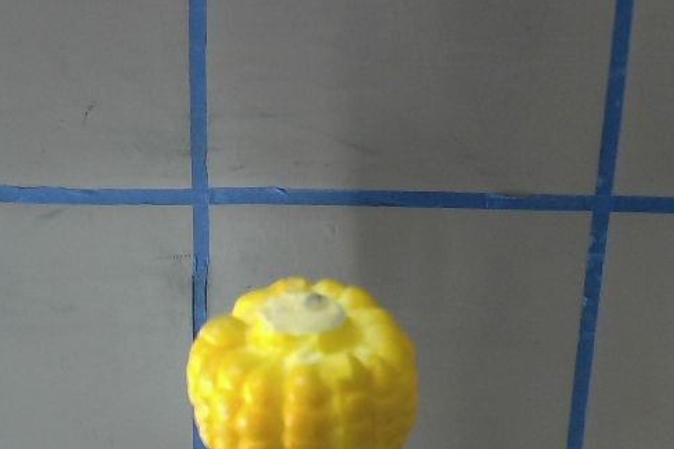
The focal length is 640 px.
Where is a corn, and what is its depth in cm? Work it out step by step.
Location: (302, 378)
Edge pixels: (197, 424), (411, 424)
Span in the image = 411 - 197 = 214 px
Actual span ~ 4.4 cm
Depth = focal length * actual span / span in the image = 640 * 4.4 / 214 = 13.2 cm
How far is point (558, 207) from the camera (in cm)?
37.5
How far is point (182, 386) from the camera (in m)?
0.418
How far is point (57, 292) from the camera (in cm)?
41.4
